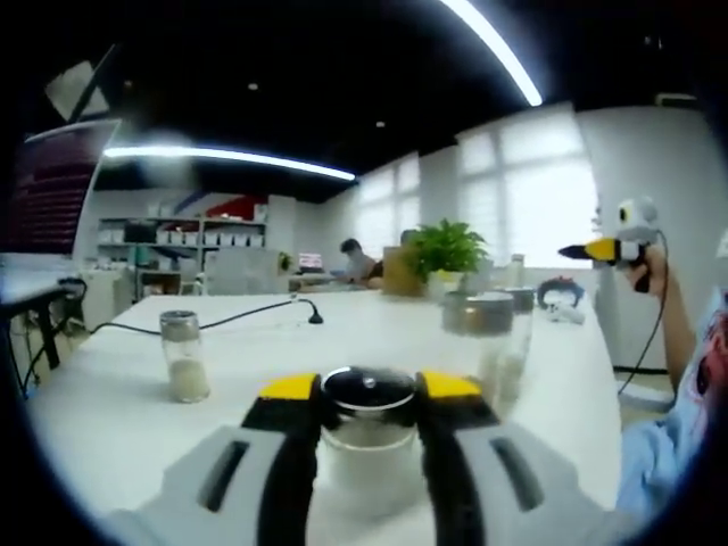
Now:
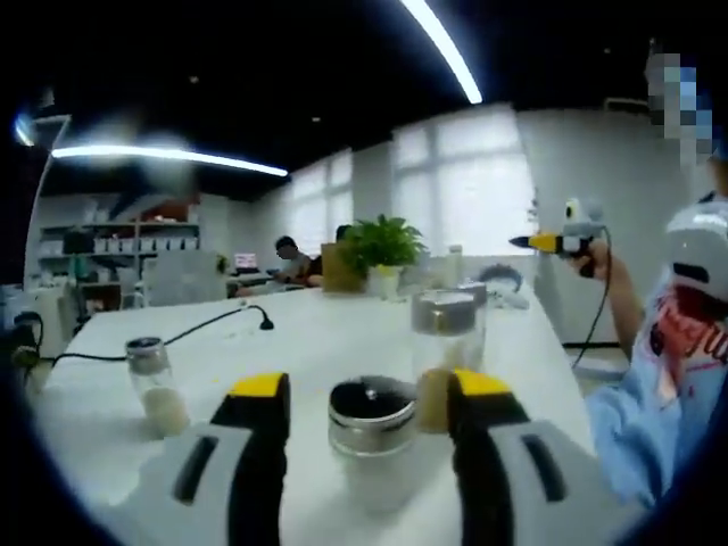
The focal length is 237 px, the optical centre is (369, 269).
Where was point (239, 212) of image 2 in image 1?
[307, 213]
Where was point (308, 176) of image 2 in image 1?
[376, 181]
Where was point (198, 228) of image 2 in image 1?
[264, 226]
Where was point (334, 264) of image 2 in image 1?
[395, 267]
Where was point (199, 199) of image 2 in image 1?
[267, 199]
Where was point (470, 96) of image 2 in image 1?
[529, 97]
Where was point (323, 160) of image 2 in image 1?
[390, 165]
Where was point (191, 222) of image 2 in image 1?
[257, 221]
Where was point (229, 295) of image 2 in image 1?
[290, 291]
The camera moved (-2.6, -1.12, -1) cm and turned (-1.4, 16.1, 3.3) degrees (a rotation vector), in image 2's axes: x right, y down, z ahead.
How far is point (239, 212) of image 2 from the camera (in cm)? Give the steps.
In image 1: (307, 213)
Lens distortion: too large to triangulate
Estimated depth ≈ 478.2 cm
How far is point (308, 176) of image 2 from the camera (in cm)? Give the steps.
In image 1: (376, 181)
Lens distortion: too large to triangulate
Estimated depth ≈ 394.0 cm
